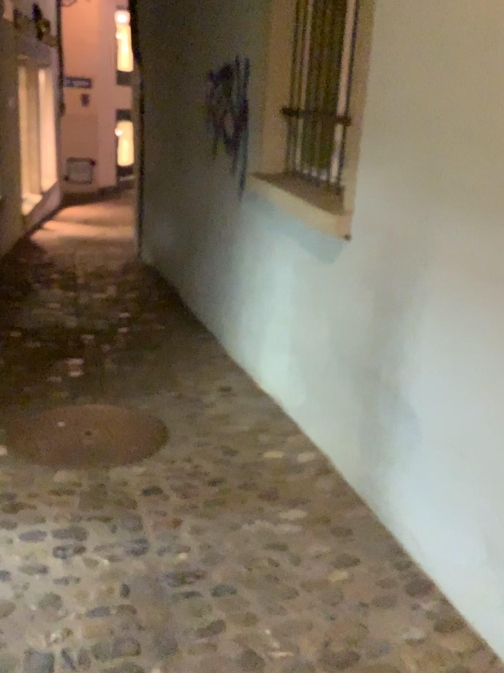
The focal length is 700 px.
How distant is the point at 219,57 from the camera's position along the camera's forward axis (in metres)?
4.56

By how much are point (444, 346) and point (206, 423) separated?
1.50 m

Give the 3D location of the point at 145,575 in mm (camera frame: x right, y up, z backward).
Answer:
(-327, -732, -2147)

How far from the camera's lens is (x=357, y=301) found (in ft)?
8.75

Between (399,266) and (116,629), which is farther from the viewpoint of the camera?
(399,266)

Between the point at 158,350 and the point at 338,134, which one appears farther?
the point at 158,350

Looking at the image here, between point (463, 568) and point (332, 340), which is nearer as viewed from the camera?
point (463, 568)

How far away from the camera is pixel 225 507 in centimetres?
255

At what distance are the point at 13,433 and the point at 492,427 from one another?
211cm

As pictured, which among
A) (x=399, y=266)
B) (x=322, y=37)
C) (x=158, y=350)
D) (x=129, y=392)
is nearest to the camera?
(x=399, y=266)

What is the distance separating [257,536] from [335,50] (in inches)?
86.3

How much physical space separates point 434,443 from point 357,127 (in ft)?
3.93

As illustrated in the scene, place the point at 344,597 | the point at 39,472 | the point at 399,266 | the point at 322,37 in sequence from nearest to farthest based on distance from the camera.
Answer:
the point at 344,597
the point at 399,266
the point at 39,472
the point at 322,37

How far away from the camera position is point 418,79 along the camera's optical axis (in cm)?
215

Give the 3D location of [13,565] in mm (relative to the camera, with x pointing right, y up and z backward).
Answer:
(-730, -701, -2142)

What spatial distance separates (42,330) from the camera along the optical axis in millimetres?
4552

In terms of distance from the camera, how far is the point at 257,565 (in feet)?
7.26

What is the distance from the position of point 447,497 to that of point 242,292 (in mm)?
2372

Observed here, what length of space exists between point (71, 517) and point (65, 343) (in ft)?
6.75

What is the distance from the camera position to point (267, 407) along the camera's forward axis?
11.5 ft

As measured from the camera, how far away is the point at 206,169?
492cm

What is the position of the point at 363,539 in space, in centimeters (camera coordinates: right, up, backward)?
(37, -68, -234)

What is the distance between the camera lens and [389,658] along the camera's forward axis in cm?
182
